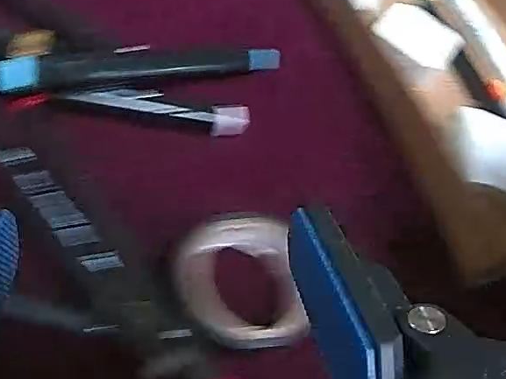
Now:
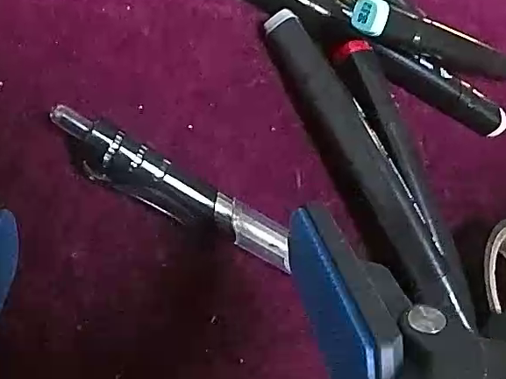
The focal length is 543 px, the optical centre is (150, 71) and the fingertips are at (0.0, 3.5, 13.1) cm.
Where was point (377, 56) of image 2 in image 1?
[51, 104]
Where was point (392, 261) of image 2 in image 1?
[68, 281]
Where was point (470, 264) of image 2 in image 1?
[167, 271]
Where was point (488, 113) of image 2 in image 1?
[200, 115]
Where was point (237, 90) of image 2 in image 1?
out of view
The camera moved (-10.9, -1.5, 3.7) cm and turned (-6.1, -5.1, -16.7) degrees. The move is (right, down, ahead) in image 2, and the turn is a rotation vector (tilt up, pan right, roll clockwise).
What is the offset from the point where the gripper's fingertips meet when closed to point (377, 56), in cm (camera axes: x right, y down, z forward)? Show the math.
Same point in image 1: (51, 104)
Lens distortion: significant, but it mostly cancels in the depth
Without the rotation = (51, 104) rotated by (6.1, 5.1, 16.7) degrees = (103, 24)
Parallax in x = 103 - 377 = -274 px
Pixels from centre = 103 - 150 = -47 px
Depth = (focal length · move right - pixels from centre · move ahead) / parallax = (543 · (-10.9) - (-47) · 3.7) / (-274) = (-5918.7 - (-173.9)) / (-274) = -5744.8 / (-274) = 21.0 cm
Right of the camera ≈ 9.4 cm
Down from the camera ≈ -0.6 cm
From the fingertips = (right, down, depth) - fingertips = (9.4, -0.6, 21.0) - (0.0, 3.5, 13.1) = (9.4, -4.1, 7.9) cm
If I closed now, would that point be between the fingertips? no
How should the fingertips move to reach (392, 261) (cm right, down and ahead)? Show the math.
Same point in image 1: (68, 281)
Lens distortion: too large to triangulate
Estimated depth ≈ 15.6 cm
Right of the camera ≈ 7.9 cm
Down from the camera ≈ 6.2 cm
From the fingertips = (right, down, depth) - fingertips = (7.9, 6.2, 15.6) - (0.0, 3.5, 13.1) = (7.9, 2.7, 2.5) cm
If I closed now, would that point be between the fingertips? no
